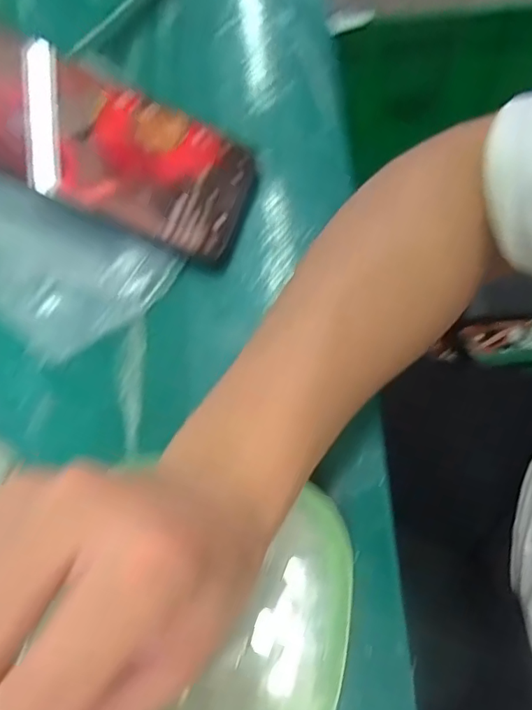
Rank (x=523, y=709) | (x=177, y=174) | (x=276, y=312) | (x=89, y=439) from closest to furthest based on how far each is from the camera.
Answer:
(x=276, y=312), (x=89, y=439), (x=177, y=174), (x=523, y=709)

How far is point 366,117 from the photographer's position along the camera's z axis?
111.0 centimetres

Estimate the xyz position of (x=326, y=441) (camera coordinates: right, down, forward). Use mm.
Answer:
(29, 42, 232)

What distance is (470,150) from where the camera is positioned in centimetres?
26.7

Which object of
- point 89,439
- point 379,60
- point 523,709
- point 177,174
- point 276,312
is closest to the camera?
point 276,312

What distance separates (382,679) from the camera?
0.223 m

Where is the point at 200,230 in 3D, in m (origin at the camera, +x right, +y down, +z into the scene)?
(-0.032, -0.064, 0.317)

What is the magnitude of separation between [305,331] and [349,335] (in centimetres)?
2.2

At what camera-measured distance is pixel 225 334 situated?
0.304 meters

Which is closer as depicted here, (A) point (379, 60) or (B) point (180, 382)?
(B) point (180, 382)

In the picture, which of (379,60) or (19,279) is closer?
(19,279)

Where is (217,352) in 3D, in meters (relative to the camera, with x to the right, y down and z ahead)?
(-0.024, 0.003, 0.302)

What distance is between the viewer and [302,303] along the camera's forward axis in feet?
0.831

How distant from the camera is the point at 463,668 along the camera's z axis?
531 mm

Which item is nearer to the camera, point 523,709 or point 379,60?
point 523,709

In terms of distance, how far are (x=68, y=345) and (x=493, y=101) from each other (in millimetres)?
1007

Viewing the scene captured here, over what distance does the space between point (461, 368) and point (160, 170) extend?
399 mm

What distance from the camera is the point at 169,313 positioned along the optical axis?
1.020 ft

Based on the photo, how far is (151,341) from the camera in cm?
30.8

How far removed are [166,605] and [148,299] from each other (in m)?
0.211

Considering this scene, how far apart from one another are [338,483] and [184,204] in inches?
7.04

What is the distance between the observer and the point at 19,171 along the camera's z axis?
32.2cm

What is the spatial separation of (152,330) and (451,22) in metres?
0.849
